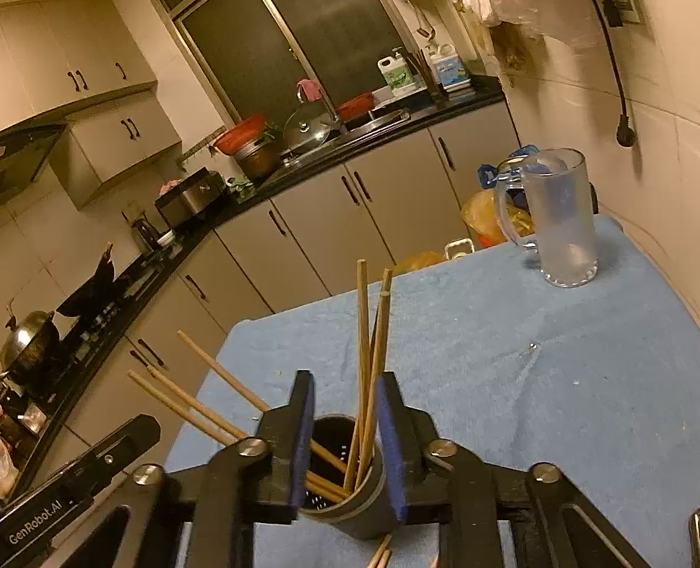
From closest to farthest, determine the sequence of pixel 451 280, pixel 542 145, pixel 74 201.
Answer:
pixel 451 280, pixel 542 145, pixel 74 201

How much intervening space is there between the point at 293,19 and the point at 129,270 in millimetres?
1616

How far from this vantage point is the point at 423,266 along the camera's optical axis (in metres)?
0.897

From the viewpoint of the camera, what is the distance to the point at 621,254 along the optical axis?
34.3 centimetres

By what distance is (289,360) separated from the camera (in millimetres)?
494

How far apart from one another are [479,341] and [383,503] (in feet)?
0.707

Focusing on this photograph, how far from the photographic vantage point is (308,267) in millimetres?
1622

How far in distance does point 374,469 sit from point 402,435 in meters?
0.141

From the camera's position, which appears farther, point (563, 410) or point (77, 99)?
point (77, 99)

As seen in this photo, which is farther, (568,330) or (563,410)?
(568,330)

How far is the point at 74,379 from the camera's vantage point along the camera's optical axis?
770 millimetres

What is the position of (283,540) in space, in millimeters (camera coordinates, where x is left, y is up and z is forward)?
(63, -247, 261)

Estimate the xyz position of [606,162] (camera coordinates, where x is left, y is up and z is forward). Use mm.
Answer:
(-529, 253, 536)

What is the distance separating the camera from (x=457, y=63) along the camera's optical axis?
1305 millimetres

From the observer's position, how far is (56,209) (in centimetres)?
120.0

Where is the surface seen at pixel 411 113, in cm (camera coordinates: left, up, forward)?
(-26.4, 72.2, 132.1)

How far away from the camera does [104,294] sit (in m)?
1.098

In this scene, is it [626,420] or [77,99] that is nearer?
[626,420]

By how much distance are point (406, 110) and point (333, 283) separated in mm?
894

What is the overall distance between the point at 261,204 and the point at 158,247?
670 millimetres

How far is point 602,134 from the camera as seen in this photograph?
501 millimetres

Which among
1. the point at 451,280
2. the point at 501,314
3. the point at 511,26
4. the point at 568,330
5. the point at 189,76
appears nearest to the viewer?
the point at 568,330

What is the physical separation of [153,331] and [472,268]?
3.552 ft
